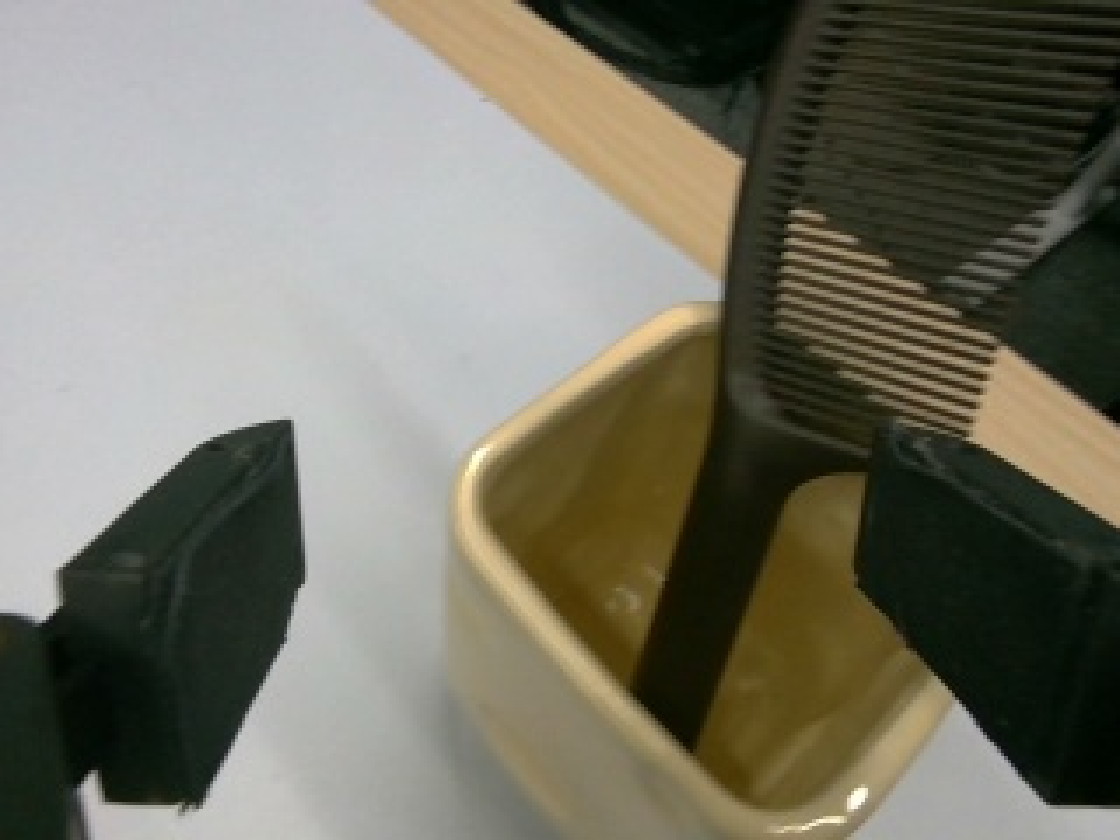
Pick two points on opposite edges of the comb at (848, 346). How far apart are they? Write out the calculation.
True span ~ 4.0 cm
Opposite edges: (725, 295), (977, 400)
Apparent span = sqrt((977 - 725)**2 + (400 - 295)**2) = 273 px
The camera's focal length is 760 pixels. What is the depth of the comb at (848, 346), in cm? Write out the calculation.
Distance = focal length * true span / apparent span = 760 * 4.0 / 273 = 11.1 cm
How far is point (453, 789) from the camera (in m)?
0.201
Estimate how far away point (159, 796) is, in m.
0.065
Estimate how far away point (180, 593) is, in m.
0.064
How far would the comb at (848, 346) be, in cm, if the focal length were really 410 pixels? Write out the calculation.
Distance = focal length * true span / apparent span = 410 * 4.0 / 273 = 6.0 cm
